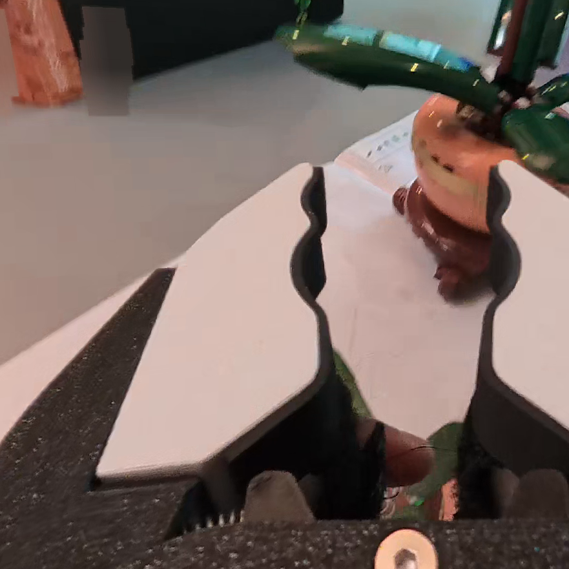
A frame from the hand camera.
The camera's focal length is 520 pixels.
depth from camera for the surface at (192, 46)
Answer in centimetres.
The camera is 38.3 cm from the surface at (192, 46).
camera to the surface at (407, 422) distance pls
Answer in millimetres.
It's 194 mm away.
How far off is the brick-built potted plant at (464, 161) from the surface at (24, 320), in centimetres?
Roughly 18.5 cm in a straight line.
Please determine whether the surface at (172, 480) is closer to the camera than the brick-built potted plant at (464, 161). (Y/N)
Y
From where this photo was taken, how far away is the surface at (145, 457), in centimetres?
I'd say 7.3 cm.
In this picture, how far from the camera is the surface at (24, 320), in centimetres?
The depth is 24.2 cm.
